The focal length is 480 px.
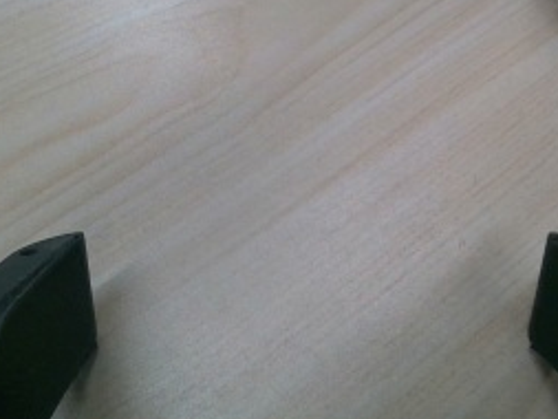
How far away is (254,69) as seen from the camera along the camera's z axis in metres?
0.14

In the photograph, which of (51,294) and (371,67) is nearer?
(51,294)

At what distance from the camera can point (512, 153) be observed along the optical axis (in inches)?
4.86

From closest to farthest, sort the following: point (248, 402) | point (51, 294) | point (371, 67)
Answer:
1. point (51, 294)
2. point (248, 402)
3. point (371, 67)

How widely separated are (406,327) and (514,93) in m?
0.07

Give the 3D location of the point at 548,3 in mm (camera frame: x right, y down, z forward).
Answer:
(83, -63, 151)

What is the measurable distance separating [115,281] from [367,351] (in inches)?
2.23

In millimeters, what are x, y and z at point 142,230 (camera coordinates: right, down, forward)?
(-32, 5, 111)

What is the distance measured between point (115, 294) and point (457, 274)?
7.6 centimetres

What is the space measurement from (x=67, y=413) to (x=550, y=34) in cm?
16.1

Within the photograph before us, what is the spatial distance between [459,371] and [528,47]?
0.321 feet

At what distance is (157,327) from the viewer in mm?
100

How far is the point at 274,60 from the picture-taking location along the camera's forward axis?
0.451 feet

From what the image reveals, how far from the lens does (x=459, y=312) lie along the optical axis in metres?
0.10

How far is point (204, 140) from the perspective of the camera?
12.4 centimetres

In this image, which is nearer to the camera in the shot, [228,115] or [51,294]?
[51,294]

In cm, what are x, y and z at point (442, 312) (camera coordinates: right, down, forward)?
(3.5, 2.2, 10.3)

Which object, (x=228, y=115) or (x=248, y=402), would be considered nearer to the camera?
(x=248, y=402)

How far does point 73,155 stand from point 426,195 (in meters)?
0.09

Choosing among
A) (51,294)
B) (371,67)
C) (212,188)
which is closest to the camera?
(51,294)

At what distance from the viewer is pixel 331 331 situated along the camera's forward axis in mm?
101

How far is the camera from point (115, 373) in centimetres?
9.5

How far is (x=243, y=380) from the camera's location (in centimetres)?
9.5
